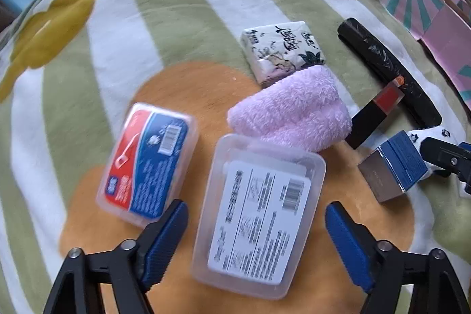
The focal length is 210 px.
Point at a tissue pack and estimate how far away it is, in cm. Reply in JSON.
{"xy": [284, 48], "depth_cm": 15.1}
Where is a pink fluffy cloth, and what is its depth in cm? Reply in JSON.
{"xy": [292, 111], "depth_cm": 12.6}
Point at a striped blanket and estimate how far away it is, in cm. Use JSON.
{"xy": [122, 43], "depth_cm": 15.1}
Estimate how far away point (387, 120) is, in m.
0.168
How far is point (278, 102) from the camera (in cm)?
12.6
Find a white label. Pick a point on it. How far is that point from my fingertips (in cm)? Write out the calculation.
Where the fingertips would meet: at (256, 203), depth ≈ 13.1 cm
White label: at (260, 226), depth ≈ 9.6 cm
Forward = object depth − fingertip depth = 9.6 − 13.1 = -3.5 cm
Right of the fingertips ≈ 0.2 cm
Down from the fingertips ≈ 0.2 cm
Straight-line distance = √(forward² + right² + down²) = √((-3.5)² + 0.2² + 0.2²) = 3.5 cm
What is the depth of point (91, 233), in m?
0.108
